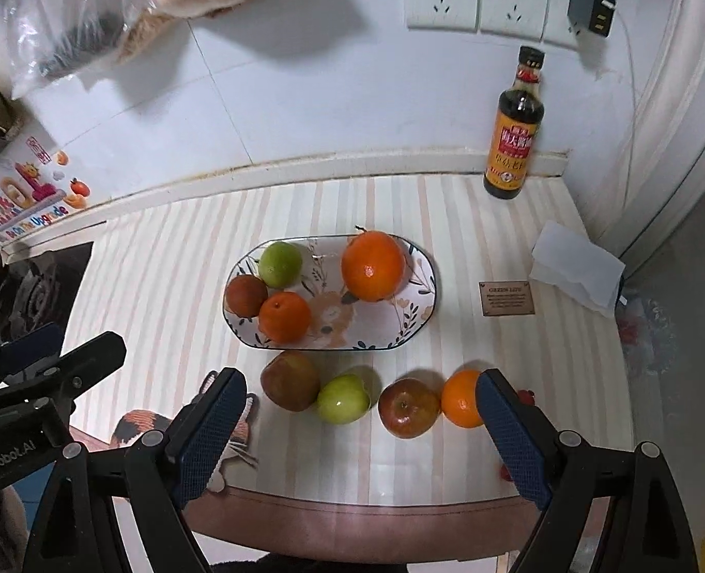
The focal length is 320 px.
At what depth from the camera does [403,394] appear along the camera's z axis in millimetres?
298

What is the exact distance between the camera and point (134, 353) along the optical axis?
0.42 m

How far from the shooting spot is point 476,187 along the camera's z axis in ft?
1.53

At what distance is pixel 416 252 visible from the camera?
1.303 feet

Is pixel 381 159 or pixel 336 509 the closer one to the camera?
pixel 336 509

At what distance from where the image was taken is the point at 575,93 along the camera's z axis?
12.55 inches

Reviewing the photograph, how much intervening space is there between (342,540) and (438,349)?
25.4 cm

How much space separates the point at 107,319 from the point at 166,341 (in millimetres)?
172

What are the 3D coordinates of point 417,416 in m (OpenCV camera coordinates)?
(0.062, 0.125, 0.288)

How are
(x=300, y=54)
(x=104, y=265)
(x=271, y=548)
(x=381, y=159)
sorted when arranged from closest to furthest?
(x=271, y=548) < (x=300, y=54) < (x=381, y=159) < (x=104, y=265)

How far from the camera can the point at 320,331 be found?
386 mm

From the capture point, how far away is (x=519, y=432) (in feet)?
0.24

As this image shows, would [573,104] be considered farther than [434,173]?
No

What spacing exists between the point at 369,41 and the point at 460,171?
262 mm

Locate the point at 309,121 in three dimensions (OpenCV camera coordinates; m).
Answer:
(-0.064, -0.241, 0.424)

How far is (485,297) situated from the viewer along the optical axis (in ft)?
1.26

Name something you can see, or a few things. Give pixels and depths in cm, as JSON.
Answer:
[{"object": "red apple", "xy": [408, 407], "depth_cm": 29.2}, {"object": "brownish apple", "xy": [290, 380], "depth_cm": 31.4}, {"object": "oval patterned plate", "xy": [416, 318], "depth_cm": 36.8}, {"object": "white tissue", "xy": [576, 267], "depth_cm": 36.0}, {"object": "soy sauce bottle", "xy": [515, 135], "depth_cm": 34.3}, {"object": "small orange", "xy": [459, 397], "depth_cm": 29.5}]

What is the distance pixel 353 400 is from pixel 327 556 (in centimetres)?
19.9
